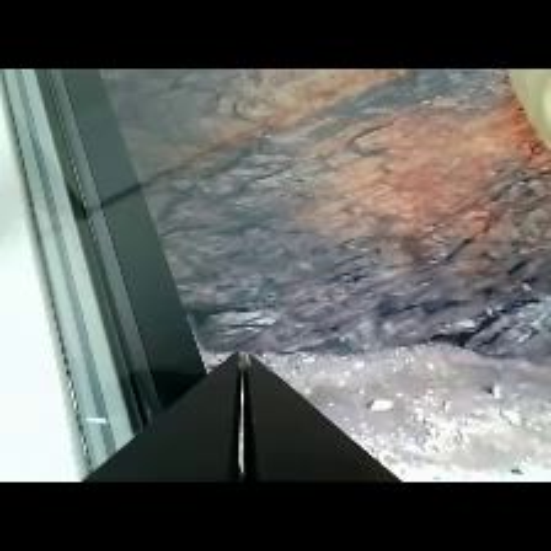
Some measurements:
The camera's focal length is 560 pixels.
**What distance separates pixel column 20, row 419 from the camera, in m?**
It's roughly 0.450m from the lens.

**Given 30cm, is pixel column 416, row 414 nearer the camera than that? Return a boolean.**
false

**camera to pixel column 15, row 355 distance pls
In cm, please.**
It's roughly 48.0cm from the lens.

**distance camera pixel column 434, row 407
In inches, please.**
Looks like 14.0in.

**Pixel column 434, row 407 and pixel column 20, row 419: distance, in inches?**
Close to 12.3in.

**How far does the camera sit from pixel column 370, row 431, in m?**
Close to 0.356m.

